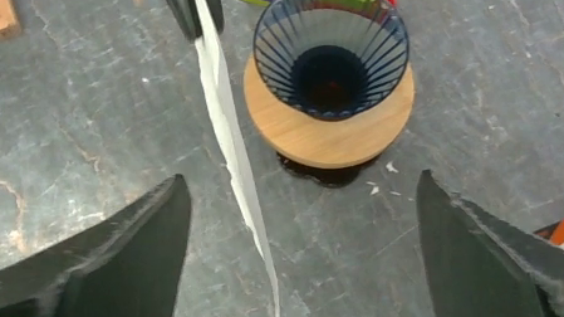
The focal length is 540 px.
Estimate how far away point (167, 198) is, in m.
0.13
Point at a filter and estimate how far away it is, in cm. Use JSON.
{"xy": [332, 33], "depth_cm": 38.1}
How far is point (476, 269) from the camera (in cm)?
10.0
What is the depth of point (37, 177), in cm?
44.0
